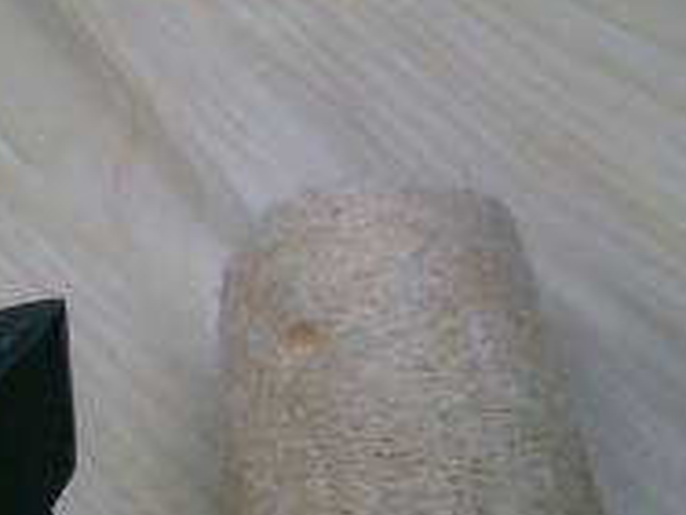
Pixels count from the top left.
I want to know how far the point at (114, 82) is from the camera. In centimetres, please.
18.1 centimeters
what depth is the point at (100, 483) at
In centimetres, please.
13.4 centimeters
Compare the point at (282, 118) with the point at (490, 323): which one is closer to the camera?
the point at (490, 323)
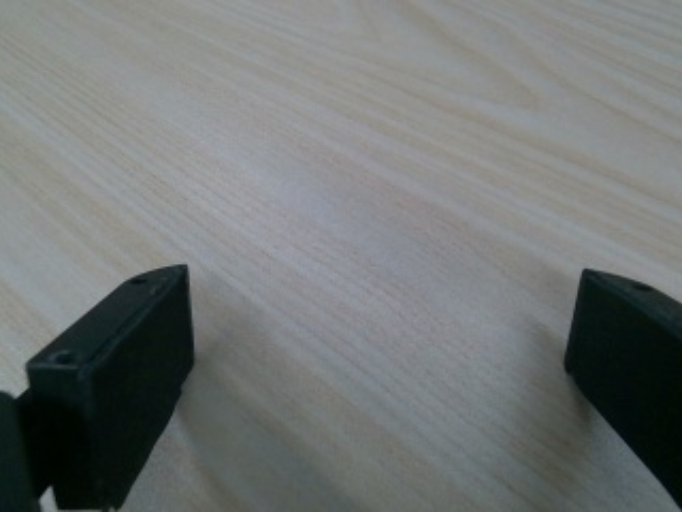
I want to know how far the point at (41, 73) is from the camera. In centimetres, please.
14.5 centimeters
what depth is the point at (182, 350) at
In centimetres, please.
8.1 centimeters
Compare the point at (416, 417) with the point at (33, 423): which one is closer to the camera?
the point at (33, 423)
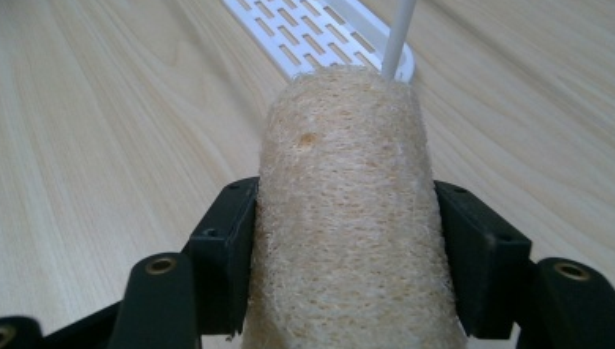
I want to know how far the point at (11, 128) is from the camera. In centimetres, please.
19.2 centimeters
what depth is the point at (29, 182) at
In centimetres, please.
17.5 centimeters
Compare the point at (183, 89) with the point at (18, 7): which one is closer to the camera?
the point at (183, 89)
